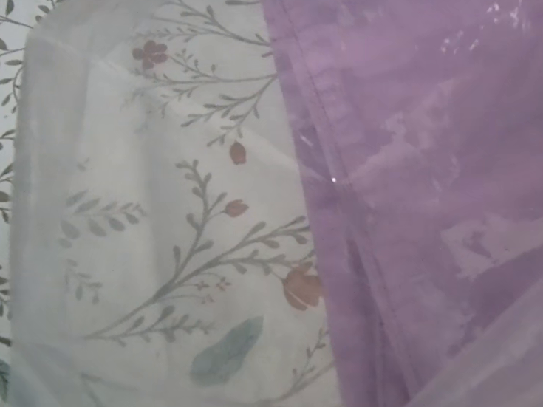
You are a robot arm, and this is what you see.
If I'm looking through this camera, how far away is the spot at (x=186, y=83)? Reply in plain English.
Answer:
Along the camera's viewing axis, the spot at (x=186, y=83) is 9.4 in out.
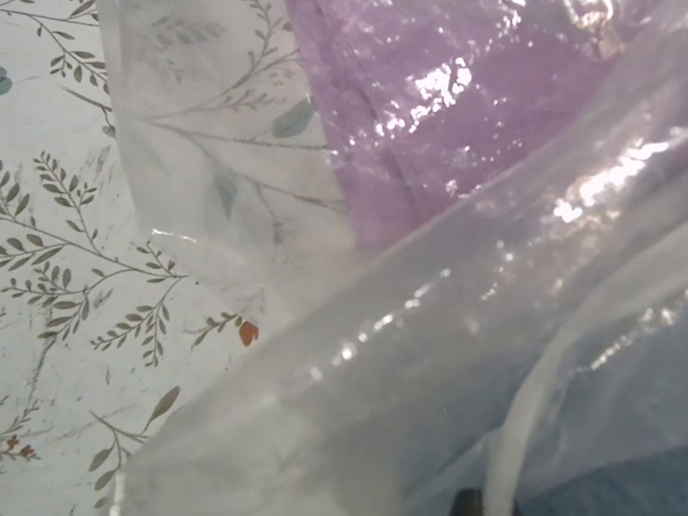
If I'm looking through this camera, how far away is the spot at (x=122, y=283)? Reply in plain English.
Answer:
Along the camera's viewing axis, the spot at (x=122, y=283) is 10.2 in out.
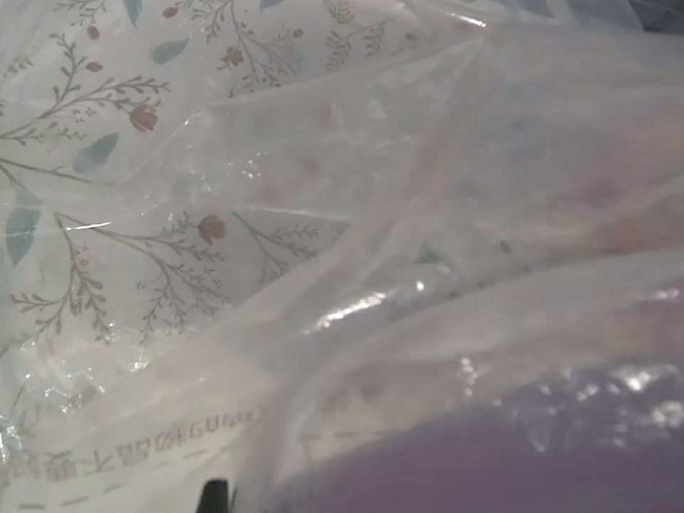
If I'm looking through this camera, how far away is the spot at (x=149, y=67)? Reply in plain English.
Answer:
Along the camera's viewing axis, the spot at (x=149, y=67) is 10.5 in out.
